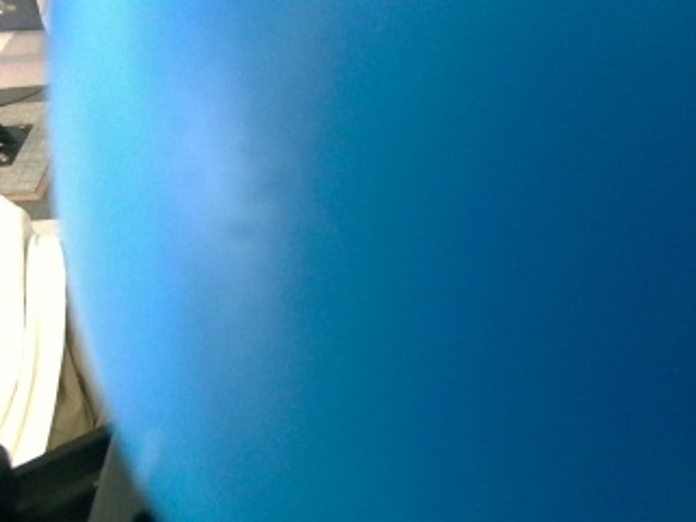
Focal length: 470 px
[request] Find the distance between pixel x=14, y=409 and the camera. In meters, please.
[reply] Around 0.315 m
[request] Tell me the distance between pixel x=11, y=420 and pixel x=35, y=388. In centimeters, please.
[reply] Around 2.4 cm
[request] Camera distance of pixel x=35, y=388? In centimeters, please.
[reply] Around 33.0 cm
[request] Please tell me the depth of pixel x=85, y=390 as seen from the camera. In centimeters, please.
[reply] Around 38.1 cm
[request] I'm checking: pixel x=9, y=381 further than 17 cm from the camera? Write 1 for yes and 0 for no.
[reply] 1
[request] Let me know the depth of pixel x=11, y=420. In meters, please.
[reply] Around 0.312 m
